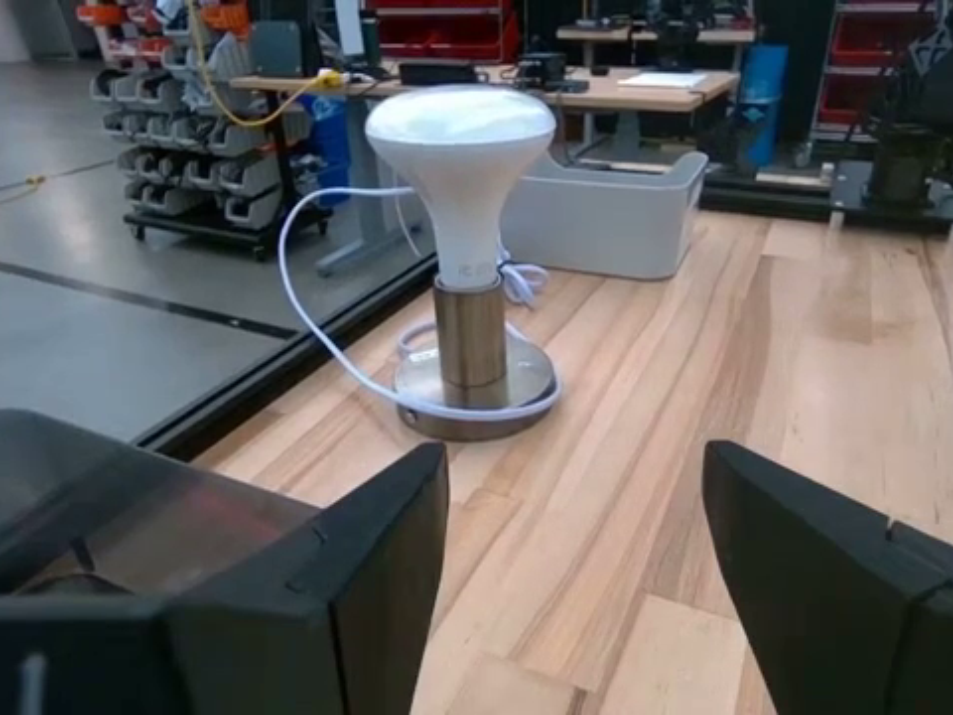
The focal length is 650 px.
Query: How far in the gripper's pointing direction does the lamp @ (459, 138) lie beyond the fingertips?
Result: Along the tool axis, the lamp @ (459, 138) sits beyond the tool tip by 21.3 centimetres.
Query: Which side of the fingers is the lamp @ (459, 138) on, and how far over?
Result: Measured sideways from the fingers, the position of the lamp @ (459, 138) is 4.0 centimetres left.
Query: by how far is the lamp @ (459, 138) above or below the gripper axis in the wrist cam image
Result: In the eye-in-hand camera, the up/down gap between the gripper's aim and the lamp @ (459, 138) is 5.2 centimetres up.
